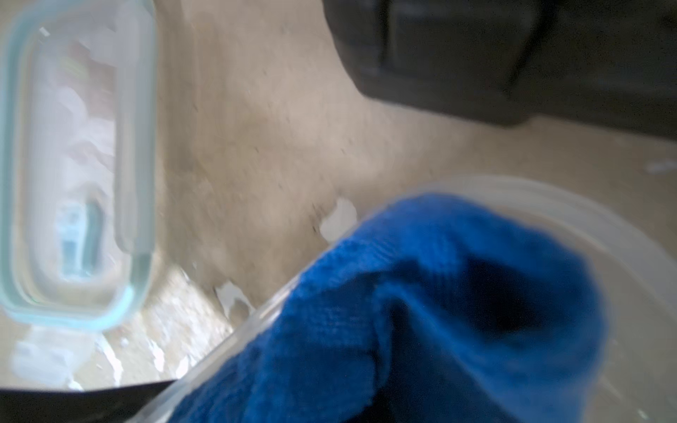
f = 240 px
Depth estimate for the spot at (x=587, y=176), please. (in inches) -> 3.4 in
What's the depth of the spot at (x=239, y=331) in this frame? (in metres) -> 0.126 m
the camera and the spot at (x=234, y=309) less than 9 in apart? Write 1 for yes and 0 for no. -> 1
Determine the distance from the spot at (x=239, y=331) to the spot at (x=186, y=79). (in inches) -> 5.4 in
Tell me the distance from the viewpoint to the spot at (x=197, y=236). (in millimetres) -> 135 mm
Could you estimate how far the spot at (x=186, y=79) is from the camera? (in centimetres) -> 13.9 cm
